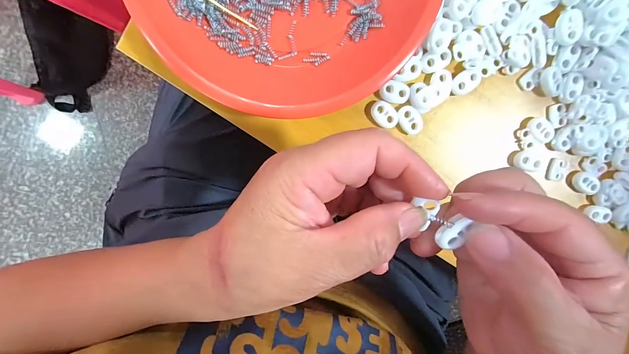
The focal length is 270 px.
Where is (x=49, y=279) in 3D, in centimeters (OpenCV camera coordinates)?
(-15.2, 5.9, 15.5)

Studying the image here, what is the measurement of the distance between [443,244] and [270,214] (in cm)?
8.2

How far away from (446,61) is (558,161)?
12.6cm

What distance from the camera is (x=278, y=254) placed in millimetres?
106

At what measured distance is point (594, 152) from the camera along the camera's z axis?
21.3 cm

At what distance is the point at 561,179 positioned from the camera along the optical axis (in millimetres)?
218

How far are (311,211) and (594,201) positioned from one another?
257 millimetres

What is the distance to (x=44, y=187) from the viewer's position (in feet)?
2.341

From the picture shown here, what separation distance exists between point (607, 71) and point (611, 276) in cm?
16.8

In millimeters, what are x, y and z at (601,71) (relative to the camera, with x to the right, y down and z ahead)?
(210, -77, 196)

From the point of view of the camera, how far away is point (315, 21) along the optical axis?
0.610 ft

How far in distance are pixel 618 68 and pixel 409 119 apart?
14.9 cm

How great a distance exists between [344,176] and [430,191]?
1.54 inches

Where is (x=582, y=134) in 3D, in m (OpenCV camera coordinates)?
(0.202, -0.032, 0.203)

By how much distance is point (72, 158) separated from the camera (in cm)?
71.5

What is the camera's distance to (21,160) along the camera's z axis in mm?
704

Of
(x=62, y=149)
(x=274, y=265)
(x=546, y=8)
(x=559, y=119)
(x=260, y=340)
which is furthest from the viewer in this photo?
(x=62, y=149)

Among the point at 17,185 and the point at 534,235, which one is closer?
the point at 534,235

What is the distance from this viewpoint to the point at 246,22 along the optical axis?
182mm

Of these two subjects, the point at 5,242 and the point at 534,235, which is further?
the point at 5,242

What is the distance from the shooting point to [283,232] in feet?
0.354

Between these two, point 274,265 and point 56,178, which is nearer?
point 274,265

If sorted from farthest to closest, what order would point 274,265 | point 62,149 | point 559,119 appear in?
point 62,149, point 559,119, point 274,265
